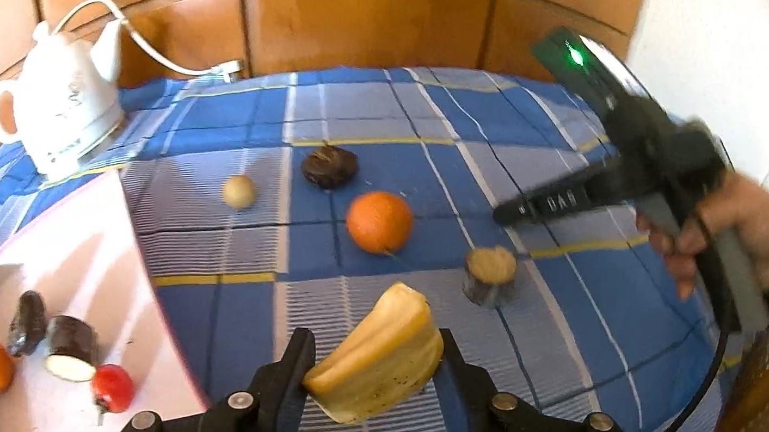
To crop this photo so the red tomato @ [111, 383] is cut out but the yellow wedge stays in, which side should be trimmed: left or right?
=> left
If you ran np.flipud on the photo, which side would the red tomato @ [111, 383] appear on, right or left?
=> left
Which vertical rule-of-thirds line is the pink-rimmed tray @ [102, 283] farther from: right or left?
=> right
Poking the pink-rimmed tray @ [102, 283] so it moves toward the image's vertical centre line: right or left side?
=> left
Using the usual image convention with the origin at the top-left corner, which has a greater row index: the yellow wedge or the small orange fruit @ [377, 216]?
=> the yellow wedge
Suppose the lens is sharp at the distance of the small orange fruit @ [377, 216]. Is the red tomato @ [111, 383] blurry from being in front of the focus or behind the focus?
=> in front of the focus
